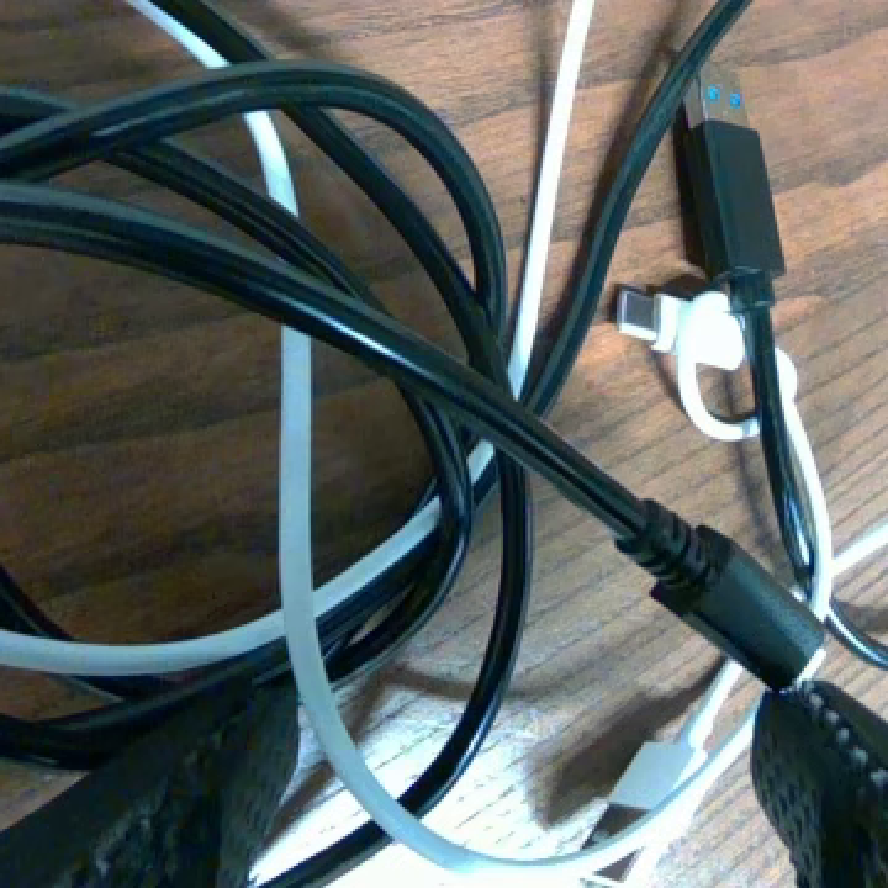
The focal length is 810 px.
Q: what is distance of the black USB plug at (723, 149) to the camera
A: In camera coordinates, the black USB plug at (723, 149) has a depth of 14.1 centimetres.
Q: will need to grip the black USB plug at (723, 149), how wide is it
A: The real-world width of the black USB plug at (723, 149) is close to 1.5 centimetres.
